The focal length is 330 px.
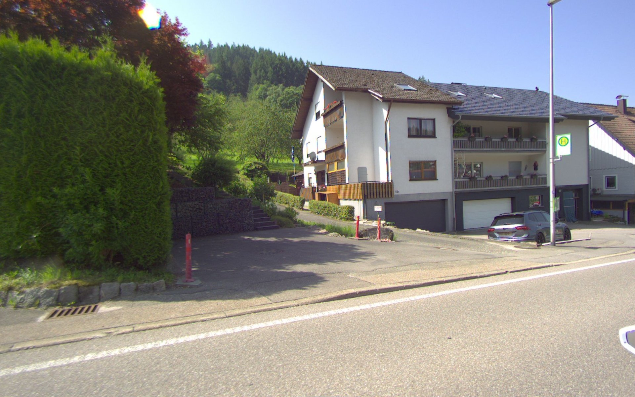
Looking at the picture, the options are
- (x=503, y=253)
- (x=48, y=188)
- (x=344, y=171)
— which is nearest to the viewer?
(x=48, y=188)

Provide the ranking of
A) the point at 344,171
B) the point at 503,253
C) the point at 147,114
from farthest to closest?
the point at 344,171 > the point at 503,253 > the point at 147,114

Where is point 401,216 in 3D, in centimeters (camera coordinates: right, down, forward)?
(550, 102, 2190)

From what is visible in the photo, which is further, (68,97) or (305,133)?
(305,133)

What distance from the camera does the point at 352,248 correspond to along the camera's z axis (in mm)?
8963

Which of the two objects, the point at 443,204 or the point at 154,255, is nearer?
the point at 154,255

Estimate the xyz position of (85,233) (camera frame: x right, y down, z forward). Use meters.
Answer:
(-3.54, 0.47, 4.92)

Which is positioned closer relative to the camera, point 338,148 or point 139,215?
point 139,215

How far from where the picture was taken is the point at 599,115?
1103 inches

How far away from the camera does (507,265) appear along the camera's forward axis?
7.23m

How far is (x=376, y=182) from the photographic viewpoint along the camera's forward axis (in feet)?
68.1

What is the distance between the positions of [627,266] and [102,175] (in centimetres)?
1119

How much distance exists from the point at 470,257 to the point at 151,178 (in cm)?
740

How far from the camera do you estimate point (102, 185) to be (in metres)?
5.26

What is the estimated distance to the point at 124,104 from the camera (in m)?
5.41

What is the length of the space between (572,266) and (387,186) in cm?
1374

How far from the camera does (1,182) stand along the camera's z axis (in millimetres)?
4706

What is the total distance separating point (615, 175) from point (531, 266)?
3454 centimetres

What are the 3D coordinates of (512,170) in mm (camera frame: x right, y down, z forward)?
(15795, -2436, 26778)

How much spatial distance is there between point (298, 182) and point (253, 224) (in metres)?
21.2

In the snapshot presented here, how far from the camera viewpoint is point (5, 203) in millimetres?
4727

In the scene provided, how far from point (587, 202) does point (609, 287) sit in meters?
30.0

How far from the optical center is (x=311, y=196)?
26.1 meters
